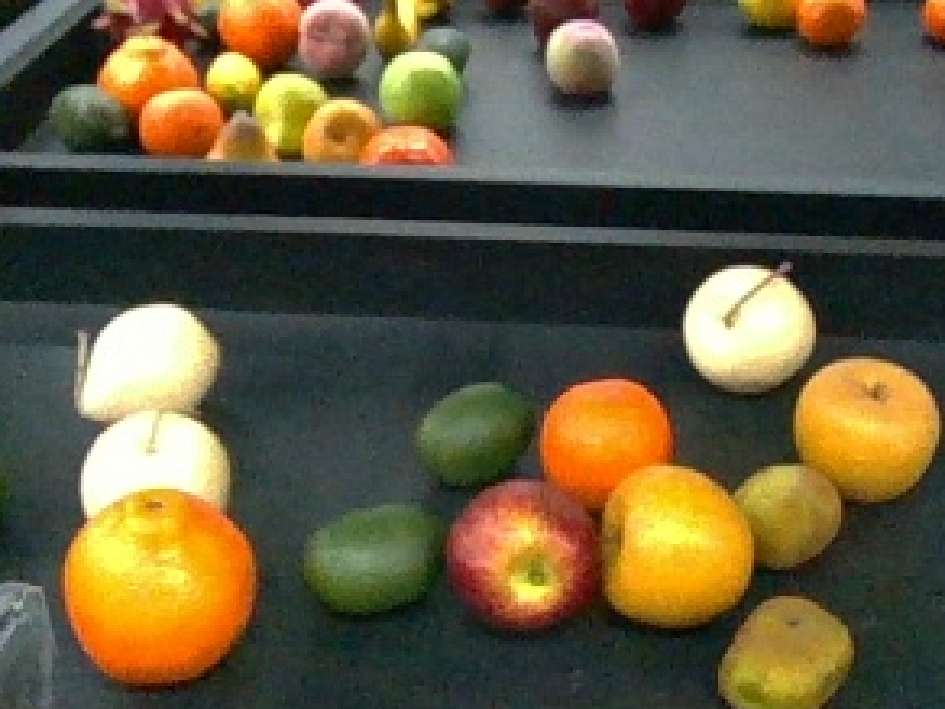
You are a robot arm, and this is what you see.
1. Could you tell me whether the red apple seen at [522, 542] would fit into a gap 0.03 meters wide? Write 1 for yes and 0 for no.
0
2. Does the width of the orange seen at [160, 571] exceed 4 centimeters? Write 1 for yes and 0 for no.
1
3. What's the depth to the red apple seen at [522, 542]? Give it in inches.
26.1 inches
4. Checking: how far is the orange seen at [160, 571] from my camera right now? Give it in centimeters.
62.2 centimeters
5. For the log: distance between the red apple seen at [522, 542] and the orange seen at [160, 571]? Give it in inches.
7.1 inches
